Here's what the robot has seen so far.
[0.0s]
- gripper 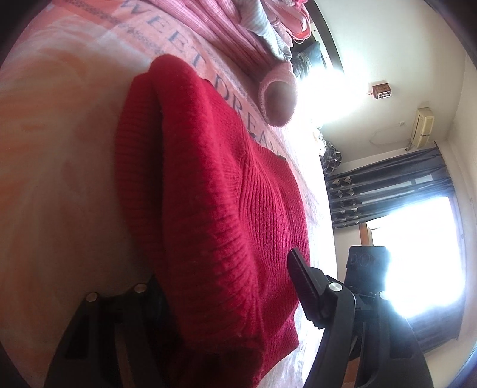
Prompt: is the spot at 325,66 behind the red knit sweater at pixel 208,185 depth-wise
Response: Yes

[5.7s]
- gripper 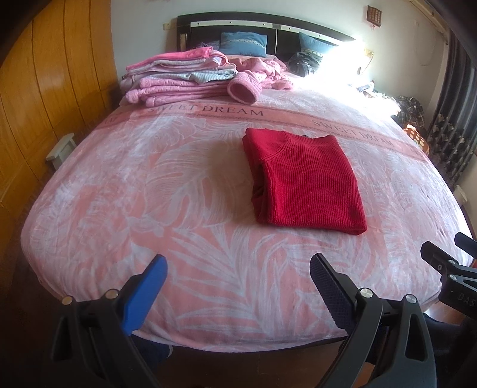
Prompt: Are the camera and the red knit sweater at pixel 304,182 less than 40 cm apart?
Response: Yes

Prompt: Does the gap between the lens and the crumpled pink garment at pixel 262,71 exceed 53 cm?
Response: Yes

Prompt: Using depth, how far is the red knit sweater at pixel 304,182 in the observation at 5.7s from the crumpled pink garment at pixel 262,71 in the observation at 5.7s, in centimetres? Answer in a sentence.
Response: The estimated distance from the crumpled pink garment at pixel 262,71 in the observation at 5.7s to the red knit sweater at pixel 304,182 in the observation at 5.7s is 82.5 cm.

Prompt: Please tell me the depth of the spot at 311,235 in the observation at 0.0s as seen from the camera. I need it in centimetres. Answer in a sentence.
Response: The distance from the camera to the spot at 311,235 in the observation at 0.0s comes out to 46.1 cm.

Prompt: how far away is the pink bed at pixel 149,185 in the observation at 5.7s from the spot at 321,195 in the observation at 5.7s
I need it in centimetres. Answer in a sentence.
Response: In the real scene, the spot at 321,195 in the observation at 5.7s and the pink bed at pixel 149,185 in the observation at 5.7s are separated by 31.9 cm, point to point.

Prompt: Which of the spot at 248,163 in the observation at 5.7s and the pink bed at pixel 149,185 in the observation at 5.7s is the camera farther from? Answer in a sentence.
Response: Of the spot at 248,163 in the observation at 5.7s and the pink bed at pixel 149,185 in the observation at 5.7s, the more distant from the viewpoint is the spot at 248,163 in the observation at 5.7s.

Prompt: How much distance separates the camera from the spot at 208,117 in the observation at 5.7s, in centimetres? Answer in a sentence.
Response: The camera sees the spot at 208,117 in the observation at 5.7s at a depth of 51.4 cm.

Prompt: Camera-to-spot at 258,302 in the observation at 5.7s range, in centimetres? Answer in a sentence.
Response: From the lens, the spot at 258,302 in the observation at 5.7s is about 21.0 cm away.

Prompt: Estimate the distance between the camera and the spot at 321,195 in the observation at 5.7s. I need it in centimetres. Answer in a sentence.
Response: The z-distance from the camera to the spot at 321,195 in the observation at 5.7s is 29.6 cm.

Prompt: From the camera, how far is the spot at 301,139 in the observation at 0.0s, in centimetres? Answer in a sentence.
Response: Seen from the camera, the spot at 301,139 in the observation at 0.0s lies at a depth of 69.5 cm.

